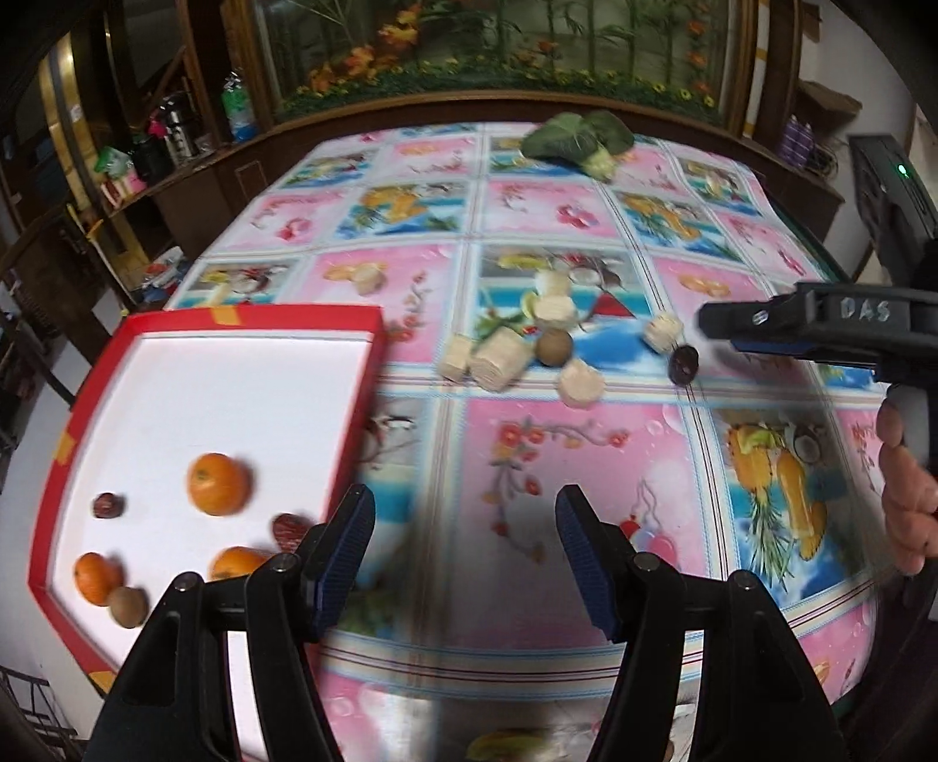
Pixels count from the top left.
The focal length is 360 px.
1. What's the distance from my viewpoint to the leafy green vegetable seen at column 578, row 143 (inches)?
13.3 in
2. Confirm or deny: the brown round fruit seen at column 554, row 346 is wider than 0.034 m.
no
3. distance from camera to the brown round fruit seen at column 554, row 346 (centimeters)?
19.0 cm
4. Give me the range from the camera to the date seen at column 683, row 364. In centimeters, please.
18.5 cm
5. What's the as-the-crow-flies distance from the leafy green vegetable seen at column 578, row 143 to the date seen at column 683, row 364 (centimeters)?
32.1 cm
